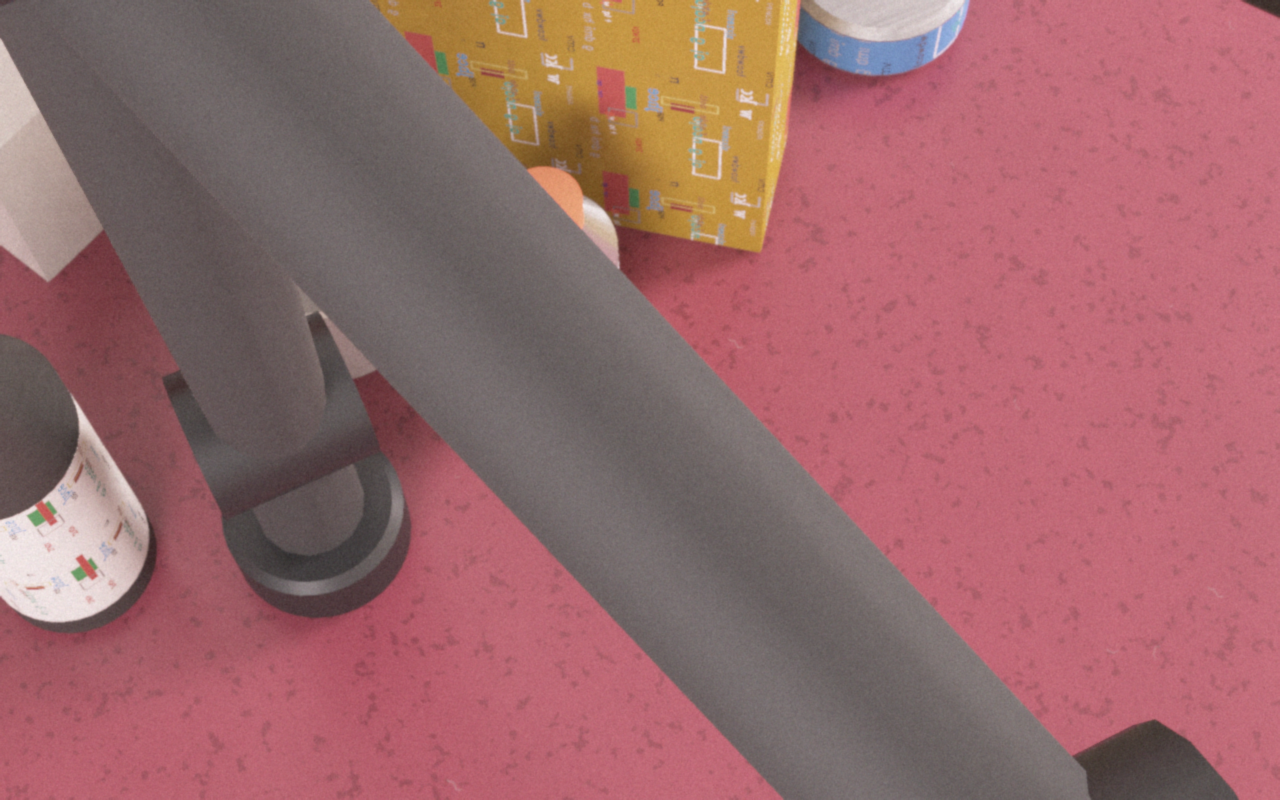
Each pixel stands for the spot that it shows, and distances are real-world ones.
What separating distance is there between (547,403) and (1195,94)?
2.155ft

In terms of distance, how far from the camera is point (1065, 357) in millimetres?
859

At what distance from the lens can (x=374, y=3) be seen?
2.542 ft

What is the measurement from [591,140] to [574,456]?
514mm

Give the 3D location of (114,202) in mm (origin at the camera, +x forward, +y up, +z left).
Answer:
(458, 44, 118)

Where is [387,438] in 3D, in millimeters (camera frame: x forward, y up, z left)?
(847, -16, 105)

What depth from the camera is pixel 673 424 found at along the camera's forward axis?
33.1cm

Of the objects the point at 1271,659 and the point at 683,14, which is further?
the point at 1271,659

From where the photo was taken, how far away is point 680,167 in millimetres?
832

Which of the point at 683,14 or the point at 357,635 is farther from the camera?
the point at 357,635

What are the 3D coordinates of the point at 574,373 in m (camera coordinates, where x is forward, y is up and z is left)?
(0.327, 0.004, 0.011)

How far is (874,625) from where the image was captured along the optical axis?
335 millimetres

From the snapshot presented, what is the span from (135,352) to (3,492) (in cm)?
18.4

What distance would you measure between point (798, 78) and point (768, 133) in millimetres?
133

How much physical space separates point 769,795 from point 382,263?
1.630 feet

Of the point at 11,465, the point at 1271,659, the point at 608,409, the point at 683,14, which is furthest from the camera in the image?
the point at 1271,659

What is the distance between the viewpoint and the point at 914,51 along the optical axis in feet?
2.959

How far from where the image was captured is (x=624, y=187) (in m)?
0.857

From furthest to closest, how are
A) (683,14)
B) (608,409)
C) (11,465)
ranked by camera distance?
1. (683,14)
2. (11,465)
3. (608,409)

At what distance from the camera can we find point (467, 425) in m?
0.333

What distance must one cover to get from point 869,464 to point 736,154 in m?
0.139

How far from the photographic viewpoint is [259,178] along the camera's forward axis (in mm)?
327
